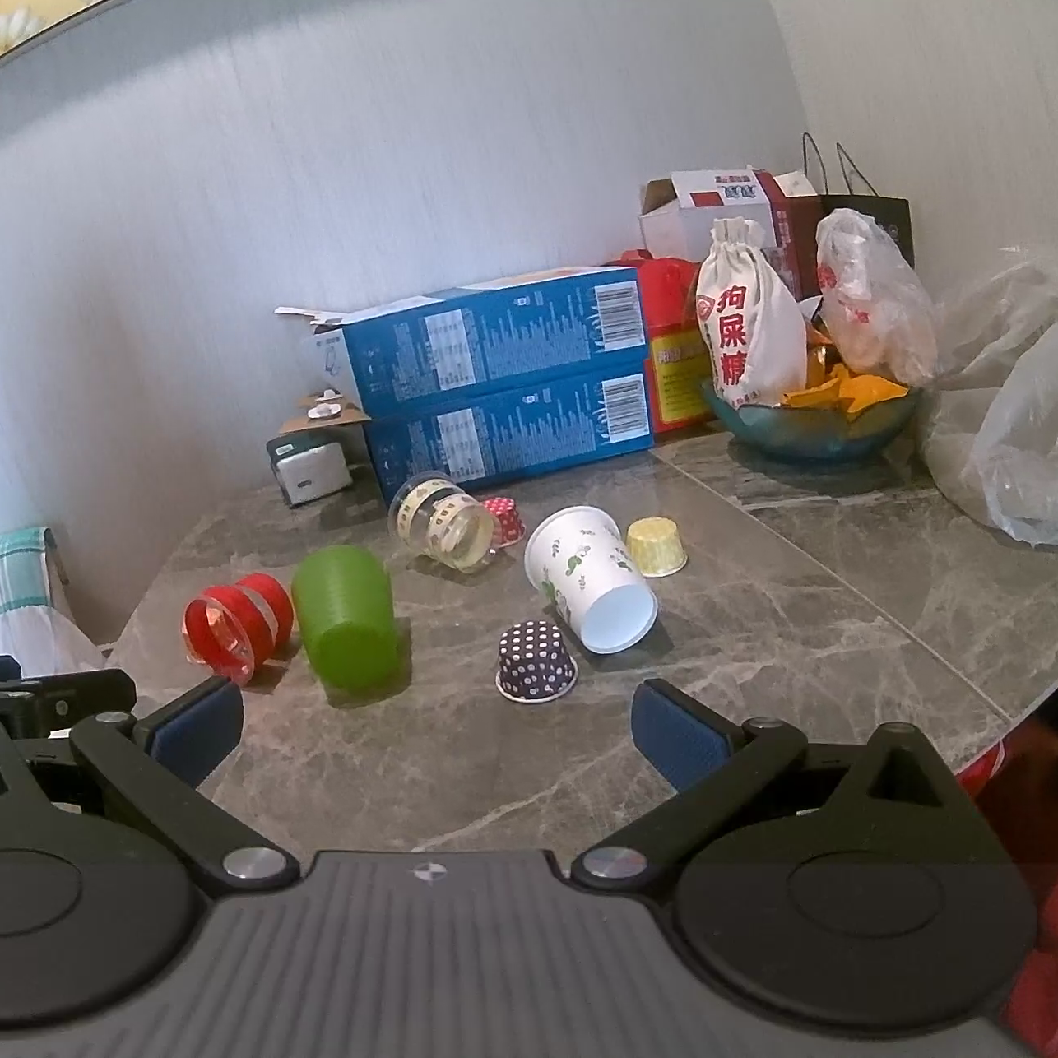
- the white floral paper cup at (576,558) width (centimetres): 5.5
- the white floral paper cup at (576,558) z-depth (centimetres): 35.7
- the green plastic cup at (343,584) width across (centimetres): 6.0
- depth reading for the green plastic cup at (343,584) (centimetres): 38.8
